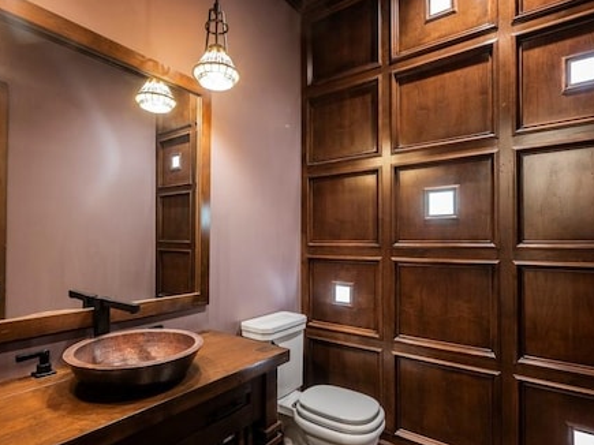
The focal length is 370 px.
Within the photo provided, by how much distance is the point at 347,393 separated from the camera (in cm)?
187

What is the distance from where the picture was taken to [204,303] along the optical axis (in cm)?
173

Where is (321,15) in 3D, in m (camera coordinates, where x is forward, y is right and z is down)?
(2.46, 0.15, -1.34)

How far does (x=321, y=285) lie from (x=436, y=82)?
1346 millimetres

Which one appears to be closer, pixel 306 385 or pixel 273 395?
pixel 273 395

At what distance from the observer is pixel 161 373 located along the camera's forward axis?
100cm

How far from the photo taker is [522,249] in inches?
69.3

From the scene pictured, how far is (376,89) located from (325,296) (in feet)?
4.28

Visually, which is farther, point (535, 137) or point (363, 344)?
point (363, 344)

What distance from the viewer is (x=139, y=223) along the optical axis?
1538 millimetres

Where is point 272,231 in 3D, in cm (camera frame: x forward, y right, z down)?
(222, -16, 6)

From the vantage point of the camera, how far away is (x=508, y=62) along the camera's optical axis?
1820mm

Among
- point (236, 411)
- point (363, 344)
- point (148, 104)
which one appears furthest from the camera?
point (363, 344)

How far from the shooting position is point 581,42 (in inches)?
66.9

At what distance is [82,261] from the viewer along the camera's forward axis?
4.34 feet

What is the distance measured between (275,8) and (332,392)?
2.25m

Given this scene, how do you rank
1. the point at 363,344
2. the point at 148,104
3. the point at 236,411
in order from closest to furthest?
the point at 236,411 → the point at 148,104 → the point at 363,344

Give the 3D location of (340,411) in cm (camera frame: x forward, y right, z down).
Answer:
(168, 20, 88)

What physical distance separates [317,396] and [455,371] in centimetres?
72

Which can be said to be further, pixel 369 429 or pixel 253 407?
pixel 369 429

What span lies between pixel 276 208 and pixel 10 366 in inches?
59.3

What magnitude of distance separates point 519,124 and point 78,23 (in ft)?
6.25

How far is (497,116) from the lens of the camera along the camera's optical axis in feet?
6.04
